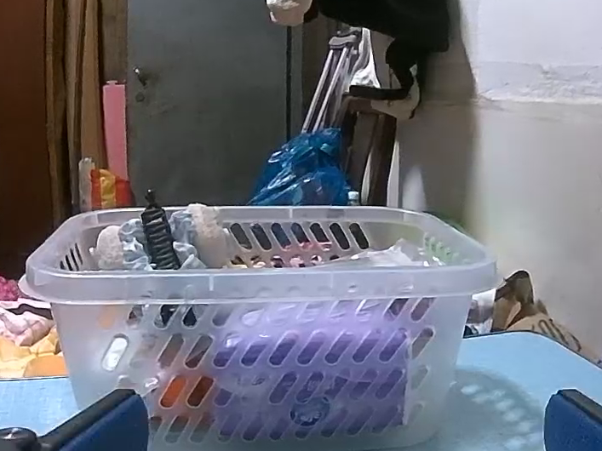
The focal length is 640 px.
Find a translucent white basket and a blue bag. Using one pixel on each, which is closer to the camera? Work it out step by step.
Translucent white basket: pixel (276, 360), depth ≈ 36.2 cm
Blue bag: pixel (304, 172), depth ≈ 188.5 cm
Comparison: 36.2 < 188.5
Closer: translucent white basket
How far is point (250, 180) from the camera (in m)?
2.89
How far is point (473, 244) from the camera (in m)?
0.42
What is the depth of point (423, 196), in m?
1.73
